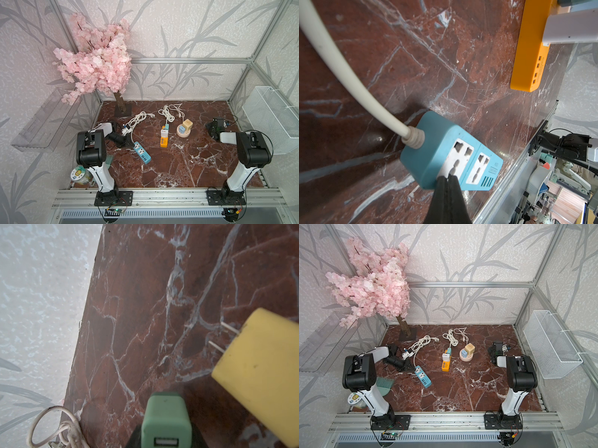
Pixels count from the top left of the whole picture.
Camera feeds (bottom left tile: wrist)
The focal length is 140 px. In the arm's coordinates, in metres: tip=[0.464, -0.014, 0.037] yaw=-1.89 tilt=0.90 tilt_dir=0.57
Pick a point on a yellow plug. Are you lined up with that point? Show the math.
Yellow plug: pixel (289, 379)
Spot straight below the gripper: (189, 416)
Offset right in the picture ≈ 0.065 m
Offset up in the picture ≈ 0.037 m
Picture right, in the arm's axes = (cos(yaw), sin(yaw)) = (cos(-1.89), sin(-1.89)) = (-0.314, -0.949)
Picture up, in the arm's axes = (-sin(yaw), cos(yaw)) = (0.949, -0.314)
Move = offset right * picture right + offset up * picture up = 0.065 * (-0.314, -0.949) + 0.037 * (0.949, -0.314) = (0.015, -0.073) m
Target = tip + move = (0.464, -0.014) + (0.015, -0.073) = (0.479, -0.087) m
Length of the move = sqrt(0.015^2 + (-0.073)^2) = 0.075 m
Lined up (within 0.02 m)? 0.075 >= 0.02, so no
